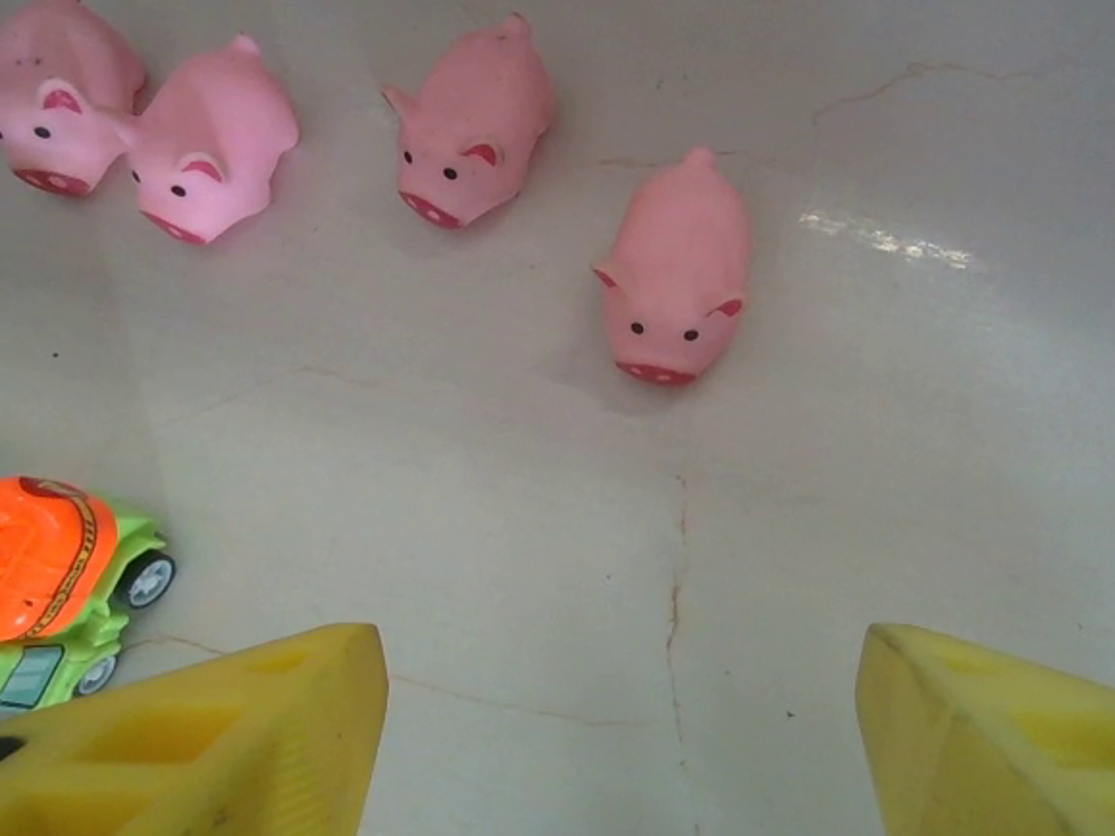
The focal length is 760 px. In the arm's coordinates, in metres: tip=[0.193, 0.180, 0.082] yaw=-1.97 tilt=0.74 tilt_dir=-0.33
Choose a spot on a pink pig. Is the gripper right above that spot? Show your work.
Pink pig: at (482, 112)
Going straight down, the gripper lands at: (644, 637)
Gap right in the image ≈ -0.034 m
Gap up in the image ≈ 0.112 m
Image right, in the arm's axes = (cos(yaw), sin(yaw)) = (cos(-1.97), sin(-1.97)) = (-0.389, -0.921)
Image up, in the arm's axes = (-sin(yaw), cos(yaw)) = (0.921, -0.389)
Move = gap right * image right + gap up * image up = -0.034 * (-0.389, -0.921) + 0.112 * (0.921, -0.389) = (0.116, -0.012) m
Target = tip + move = (0.193, 0.180) + (0.116, -0.012) = (0.309, 0.168) m
Distance to move = sqrt(0.116^2 + (-0.012)^2) = 0.117 m
Lined up (within 0.02 m)? 0.117 >= 0.02, so no
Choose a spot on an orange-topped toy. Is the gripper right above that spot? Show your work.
Orange-topped toy: at (83, 561)
Going straight down, the gripper lands at: (644, 637)
Gap right in the image ≈ -0.109 m
Gap up in the image ≈ 0.014 m
Image right, in the arm's axes = (cos(yaw), sin(yaw)) = (cos(-1.97), sin(-1.97)) = (-0.389, -0.921)
Image up, in the arm's axes = (-sin(yaw), cos(yaw)) = (0.921, -0.389)
Move = gap right * image right + gap up * image up = -0.109 * (-0.389, -0.921) + 0.014 * (0.921, -0.389) = (0.055, 0.095) m
Target = tip + move = (0.193, 0.180) + (0.055, 0.095) = (0.248, 0.275) m
Distance to move = sqrt(0.055^2 + 0.095^2) = 0.110 m
Lined up (within 0.02 m)? 0.110 >= 0.02, so no
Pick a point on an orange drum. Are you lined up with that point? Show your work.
Orange drum: at (58, 532)
Going straight down, the gripper lands at: (644, 637)
Gap right in the image ≈ -0.111 m
Gap up in the image ≈ 0.019 m
Image right, in the arm's axes = (cos(yaw), sin(yaw)) = (cos(-1.97), sin(-1.97)) = (-0.389, -0.921)
Image up, in the arm's axes = (-sin(yaw), cos(yaw)) = (0.921, -0.389)
Move = gap right * image right + gap up * image up = -0.111 * (-0.389, -0.921) + 0.019 * (0.921, -0.389) = (0.061, 0.095) m
Target = tip + move = (0.193, 0.180) + (0.061, 0.095) = (0.254, 0.275) m
Distance to move = sqrt(0.061^2 + 0.095^2) = 0.113 m
Lined up (within 0.02 m)? 0.113 >= 0.02, so no
